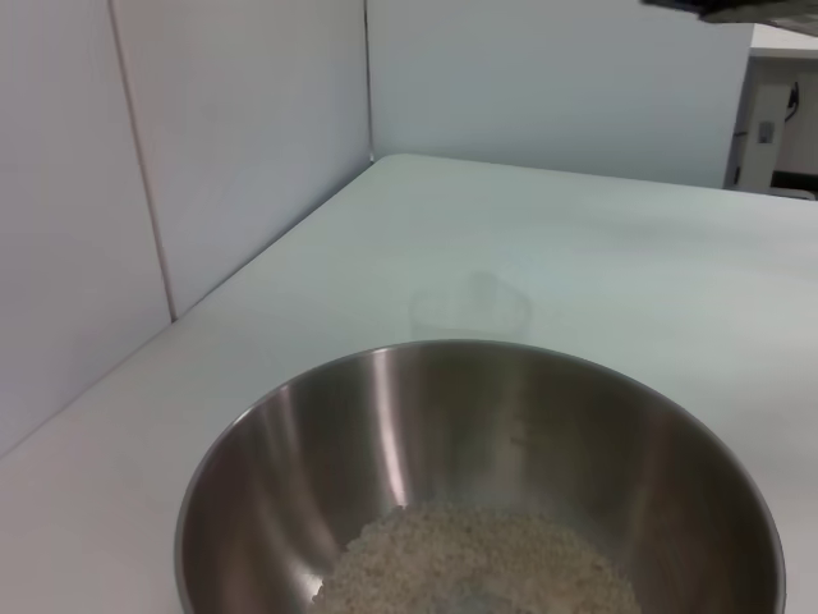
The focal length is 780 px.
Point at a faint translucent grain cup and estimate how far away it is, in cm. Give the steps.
Position in the image: (469, 311)
Opposite edges: (410, 304), (531, 306)
Apparent size = √((531 − 410)² + (306 − 304)²) = 121 px
True size ≈ 9.2 cm
Distance from the camera = focal length × true size ÷ apparent size = 780 × 9.2 ÷ 121 = 59.3 cm
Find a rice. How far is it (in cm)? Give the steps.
Position in the image: (479, 563)
Opposite edges: (339, 558), (606, 558)
Apparent size = 606 − 339 = 267 px
True size ≈ 12.8 cm
Distance from the camera = focal length × true size ÷ apparent size = 780 × 12.8 ÷ 267 = 37.4 cm
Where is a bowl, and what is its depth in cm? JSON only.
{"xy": [385, 436], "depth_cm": 40.9}
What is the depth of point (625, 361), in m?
0.525
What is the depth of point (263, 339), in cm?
56.5
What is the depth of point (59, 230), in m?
0.468
